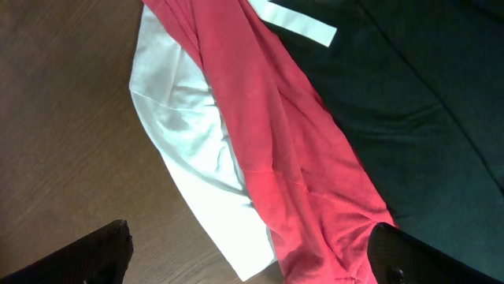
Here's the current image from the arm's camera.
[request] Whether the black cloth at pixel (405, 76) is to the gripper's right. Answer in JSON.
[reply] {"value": true}
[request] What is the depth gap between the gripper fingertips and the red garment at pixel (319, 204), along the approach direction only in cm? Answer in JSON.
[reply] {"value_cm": 11.1}
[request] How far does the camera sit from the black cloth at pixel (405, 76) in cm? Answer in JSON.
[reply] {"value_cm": 19.8}
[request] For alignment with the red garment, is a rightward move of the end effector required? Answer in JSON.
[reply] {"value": true}
